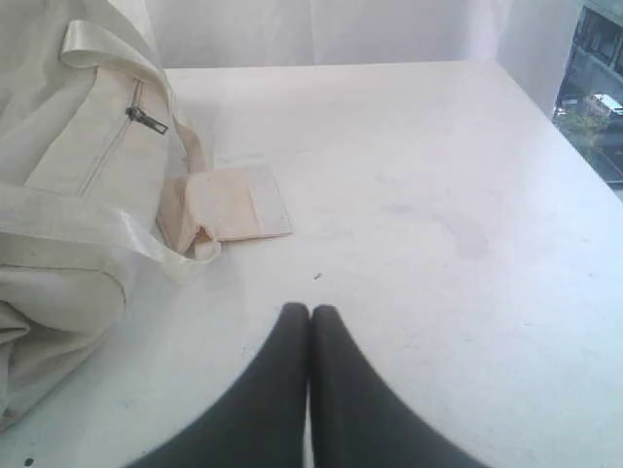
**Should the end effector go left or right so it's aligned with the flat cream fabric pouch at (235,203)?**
Left.

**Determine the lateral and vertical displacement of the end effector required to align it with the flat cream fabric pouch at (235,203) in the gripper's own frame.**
Left 2.5 in, down 2.5 in.

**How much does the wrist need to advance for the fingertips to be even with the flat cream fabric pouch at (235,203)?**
Around 11.8 in.

